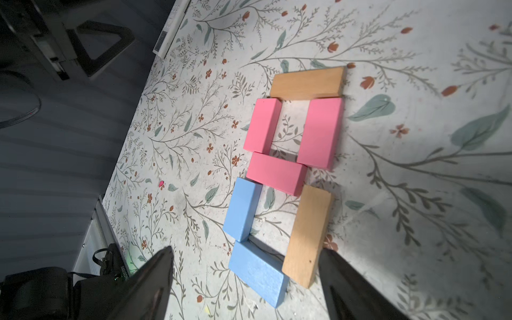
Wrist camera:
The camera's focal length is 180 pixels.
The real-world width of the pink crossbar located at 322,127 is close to 1.2 inches.
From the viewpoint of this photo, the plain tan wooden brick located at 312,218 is 6.0 inches away.
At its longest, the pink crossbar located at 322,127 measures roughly 2.4 inches.
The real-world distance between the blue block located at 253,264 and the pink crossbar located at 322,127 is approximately 5.5 inches.
